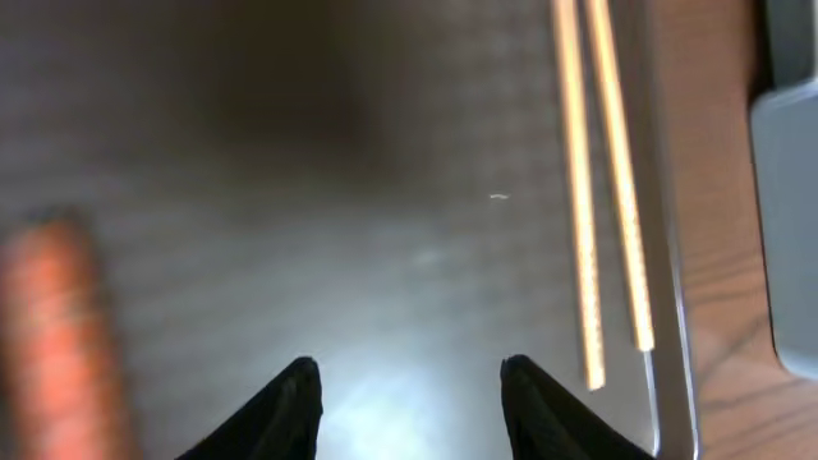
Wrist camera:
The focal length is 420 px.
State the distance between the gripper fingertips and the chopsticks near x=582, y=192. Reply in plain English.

roughly 145 millimeters

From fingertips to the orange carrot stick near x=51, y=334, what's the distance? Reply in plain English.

Approximately 149 millimeters.

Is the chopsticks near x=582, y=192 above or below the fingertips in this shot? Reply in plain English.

In the shot, the chopsticks near x=582, y=192 is above the fingertips.

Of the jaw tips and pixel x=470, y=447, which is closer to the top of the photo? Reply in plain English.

The jaw tips are nearer the top of the photo than pixel x=470, y=447.

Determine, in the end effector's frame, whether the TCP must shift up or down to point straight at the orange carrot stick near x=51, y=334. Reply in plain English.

It's down in the gripper's frame.

